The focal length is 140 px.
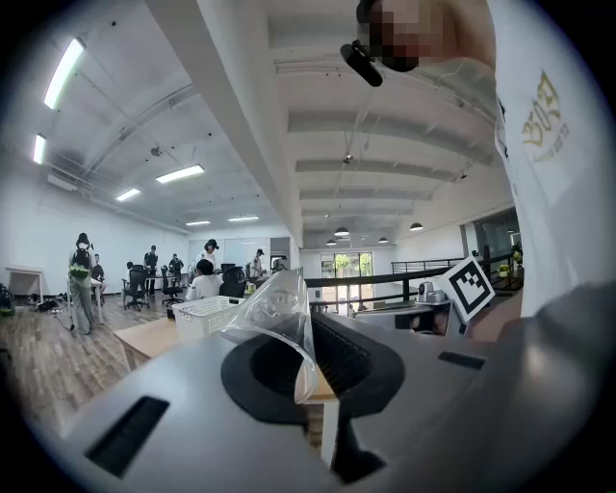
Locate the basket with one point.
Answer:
(204,313)

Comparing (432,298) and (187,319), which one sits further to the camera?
(187,319)

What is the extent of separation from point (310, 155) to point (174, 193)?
459.0 cm

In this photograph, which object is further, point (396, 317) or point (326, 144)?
point (326, 144)

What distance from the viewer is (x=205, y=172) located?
3.277 metres

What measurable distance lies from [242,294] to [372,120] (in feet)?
11.454

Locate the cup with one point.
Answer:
[280, 309]

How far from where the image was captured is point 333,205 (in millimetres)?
5582

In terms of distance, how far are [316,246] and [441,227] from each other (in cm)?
521.7

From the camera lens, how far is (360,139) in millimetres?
2556

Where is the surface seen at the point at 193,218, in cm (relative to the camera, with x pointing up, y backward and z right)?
(109.5, -535.3, -490.1)

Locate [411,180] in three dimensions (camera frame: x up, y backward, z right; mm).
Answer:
(2123, -4094, 3513)

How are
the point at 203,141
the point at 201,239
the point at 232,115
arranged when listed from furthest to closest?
the point at 201,239
the point at 203,141
the point at 232,115

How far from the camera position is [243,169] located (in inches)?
136.78

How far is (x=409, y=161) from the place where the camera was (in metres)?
3.309

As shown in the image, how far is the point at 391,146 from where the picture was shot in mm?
2859

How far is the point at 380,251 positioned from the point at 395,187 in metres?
2.994

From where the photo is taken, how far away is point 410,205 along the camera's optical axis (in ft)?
18.614

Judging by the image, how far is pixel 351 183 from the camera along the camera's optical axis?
4.485m
